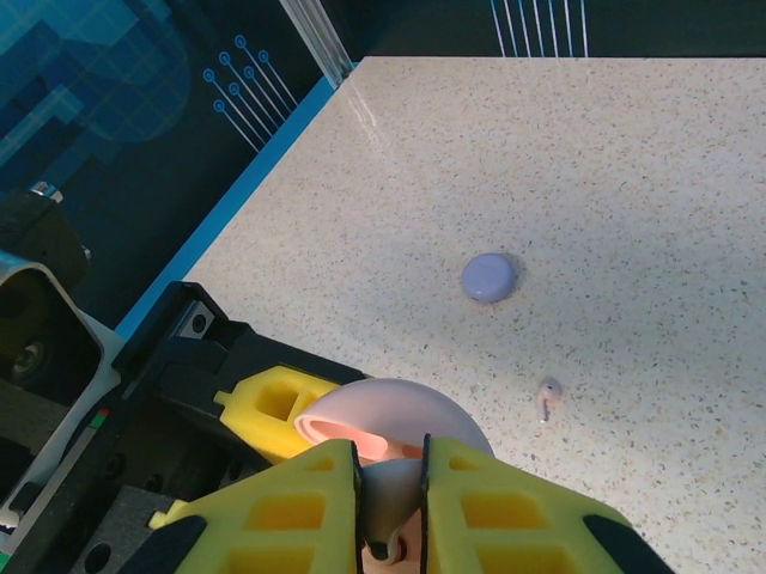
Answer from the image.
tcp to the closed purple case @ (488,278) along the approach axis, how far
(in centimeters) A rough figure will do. 32 cm
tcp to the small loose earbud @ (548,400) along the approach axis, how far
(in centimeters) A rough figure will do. 22 cm
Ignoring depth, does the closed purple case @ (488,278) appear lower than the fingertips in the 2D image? no
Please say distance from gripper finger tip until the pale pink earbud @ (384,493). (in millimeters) 10 mm
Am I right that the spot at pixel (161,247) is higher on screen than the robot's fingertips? yes
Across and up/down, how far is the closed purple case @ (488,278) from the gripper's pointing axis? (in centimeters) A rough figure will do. right: 9 cm / down: 11 cm
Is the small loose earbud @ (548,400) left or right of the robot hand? right
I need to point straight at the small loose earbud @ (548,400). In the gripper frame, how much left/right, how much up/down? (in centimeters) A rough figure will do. right: 13 cm / down: 17 cm
